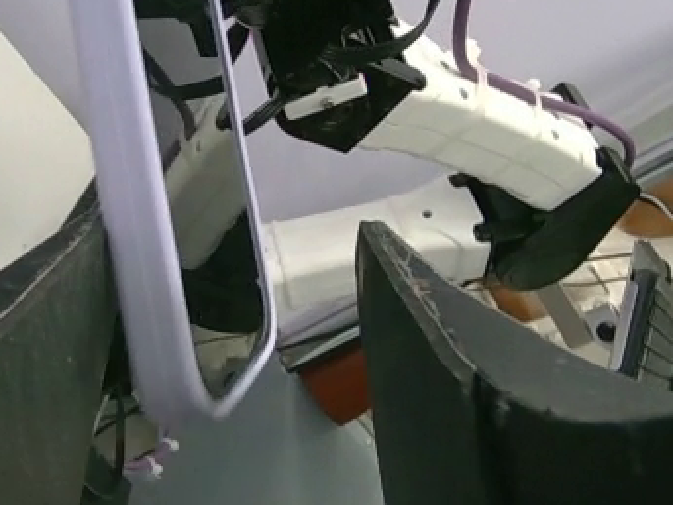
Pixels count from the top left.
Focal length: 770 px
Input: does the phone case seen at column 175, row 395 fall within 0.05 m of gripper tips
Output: Yes.
